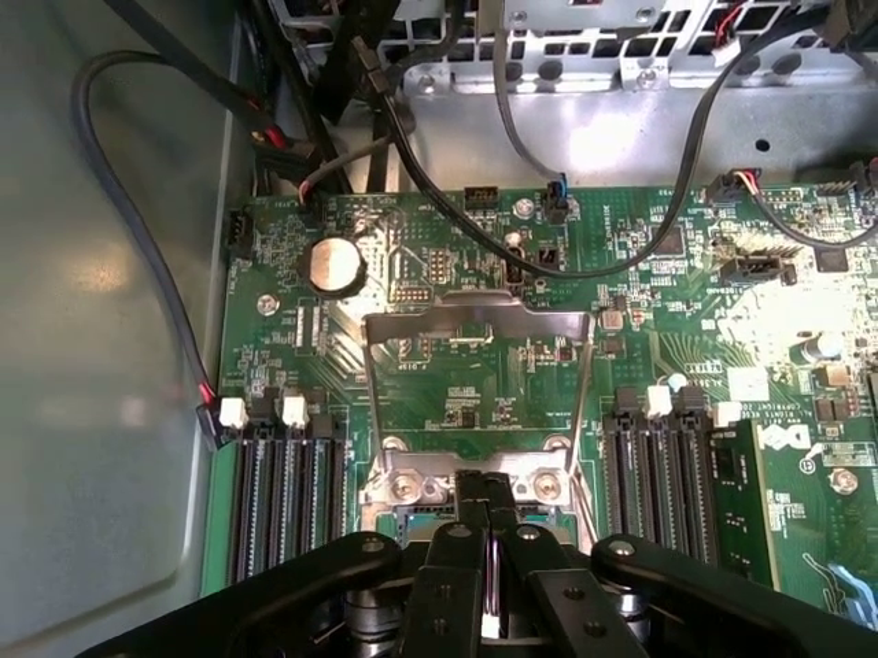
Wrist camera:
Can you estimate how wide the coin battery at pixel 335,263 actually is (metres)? 0.021 m
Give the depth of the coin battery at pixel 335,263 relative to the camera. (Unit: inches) 7.7 in
